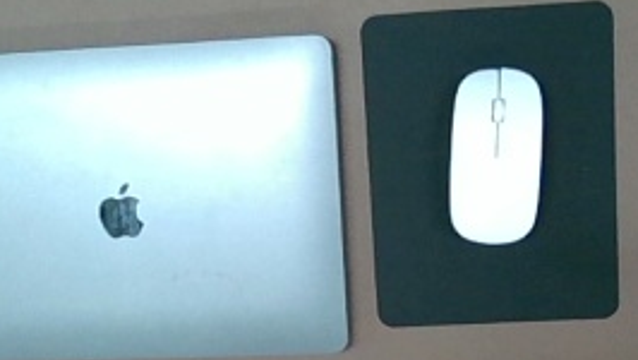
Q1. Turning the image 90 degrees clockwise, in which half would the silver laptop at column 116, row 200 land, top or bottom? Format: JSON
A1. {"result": "top"}

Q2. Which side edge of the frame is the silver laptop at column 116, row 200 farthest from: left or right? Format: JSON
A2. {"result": "right"}

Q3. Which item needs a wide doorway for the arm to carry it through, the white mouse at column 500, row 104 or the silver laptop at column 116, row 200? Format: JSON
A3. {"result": "the silver laptop"}

